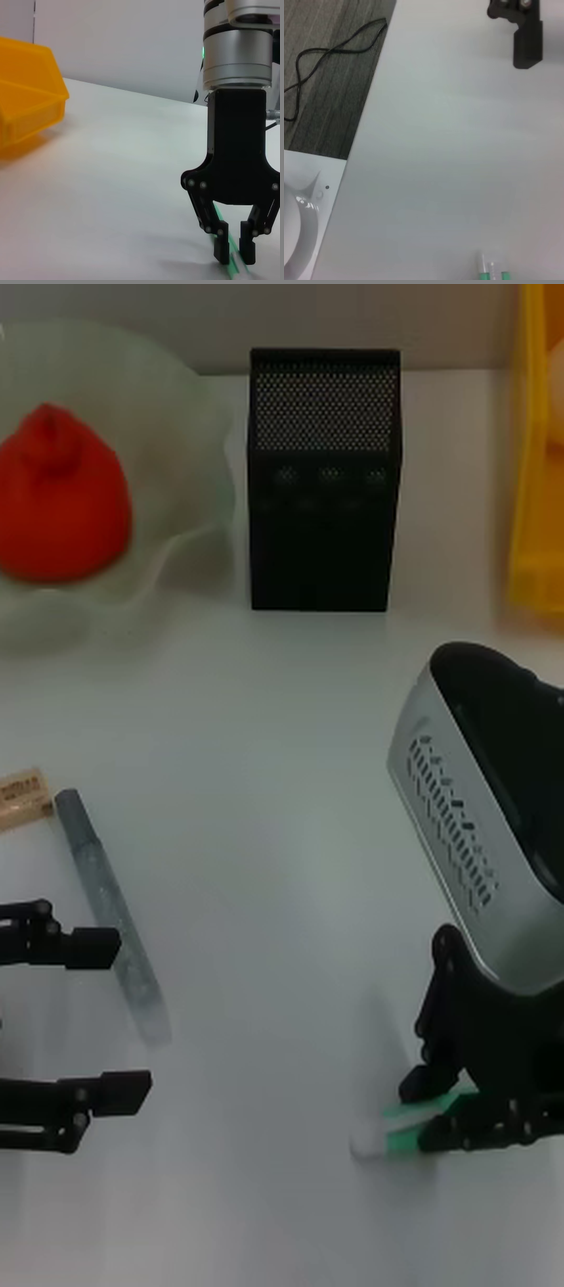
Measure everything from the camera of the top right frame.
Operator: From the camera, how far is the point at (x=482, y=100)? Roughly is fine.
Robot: It's 0.24 meters away.
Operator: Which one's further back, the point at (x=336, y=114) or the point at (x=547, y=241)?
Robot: The point at (x=336, y=114), it's more distant.
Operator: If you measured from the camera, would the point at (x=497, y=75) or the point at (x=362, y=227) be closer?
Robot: The point at (x=362, y=227), I think.
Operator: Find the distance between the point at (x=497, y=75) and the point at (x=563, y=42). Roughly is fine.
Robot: Close to 0.05 meters.
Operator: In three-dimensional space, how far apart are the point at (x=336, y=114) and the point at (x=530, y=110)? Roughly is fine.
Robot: Approximately 0.88 meters.
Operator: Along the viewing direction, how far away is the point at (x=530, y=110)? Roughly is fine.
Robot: Estimated at 0.24 meters.
